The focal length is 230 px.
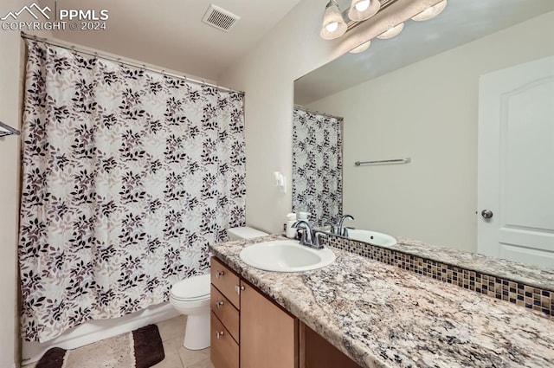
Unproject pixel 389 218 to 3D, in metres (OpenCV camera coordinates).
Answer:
(0.58, 0.18, 1.16)

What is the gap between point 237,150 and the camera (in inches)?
91.0

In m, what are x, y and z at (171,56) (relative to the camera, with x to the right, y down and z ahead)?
(-1.06, -1.29, 2.29)

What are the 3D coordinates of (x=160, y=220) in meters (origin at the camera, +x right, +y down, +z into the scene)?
(-0.98, 0.31, 1.90)

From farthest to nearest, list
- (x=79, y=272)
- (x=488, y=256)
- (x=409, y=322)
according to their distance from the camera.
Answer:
(x=79, y=272) > (x=488, y=256) > (x=409, y=322)

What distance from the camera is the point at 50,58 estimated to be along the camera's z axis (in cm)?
148

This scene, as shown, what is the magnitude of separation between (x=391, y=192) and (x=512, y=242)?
464mm

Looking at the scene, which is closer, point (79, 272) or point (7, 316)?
point (7, 316)

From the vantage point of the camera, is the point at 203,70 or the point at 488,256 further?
the point at 203,70

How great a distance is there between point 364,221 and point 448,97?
0.70 meters

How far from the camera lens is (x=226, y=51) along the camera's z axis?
2.22m

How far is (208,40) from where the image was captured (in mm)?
2031

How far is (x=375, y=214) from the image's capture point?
123 cm

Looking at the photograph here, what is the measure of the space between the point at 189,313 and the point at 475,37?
2133 millimetres

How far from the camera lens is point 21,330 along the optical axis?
1.45 meters

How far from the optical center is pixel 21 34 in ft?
4.56

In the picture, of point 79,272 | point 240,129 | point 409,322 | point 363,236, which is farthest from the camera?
point 240,129

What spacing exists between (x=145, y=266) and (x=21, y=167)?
40.7 inches

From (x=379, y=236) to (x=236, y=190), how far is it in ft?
4.84

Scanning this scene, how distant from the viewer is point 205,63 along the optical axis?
2449 mm

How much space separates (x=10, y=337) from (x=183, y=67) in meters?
2.55

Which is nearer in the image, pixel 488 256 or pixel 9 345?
pixel 488 256

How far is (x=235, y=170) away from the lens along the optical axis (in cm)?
229
